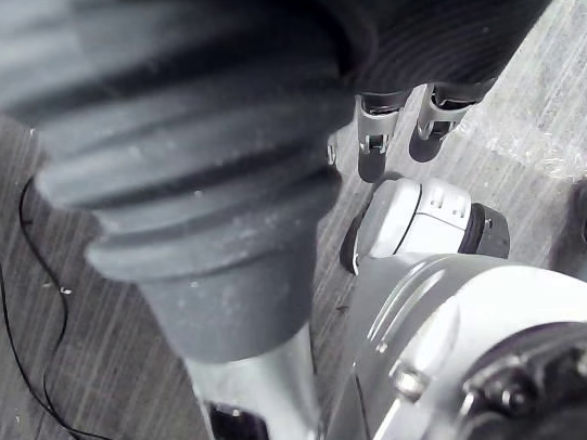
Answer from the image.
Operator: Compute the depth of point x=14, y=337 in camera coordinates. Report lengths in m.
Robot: The depth is 0.643 m.
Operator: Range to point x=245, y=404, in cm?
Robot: Roughly 6.4 cm.
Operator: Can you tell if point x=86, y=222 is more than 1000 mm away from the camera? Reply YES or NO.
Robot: NO
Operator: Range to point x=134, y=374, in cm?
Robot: About 62.0 cm.
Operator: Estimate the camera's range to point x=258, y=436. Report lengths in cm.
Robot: About 6.5 cm from the camera.
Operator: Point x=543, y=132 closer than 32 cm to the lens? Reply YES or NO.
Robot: NO
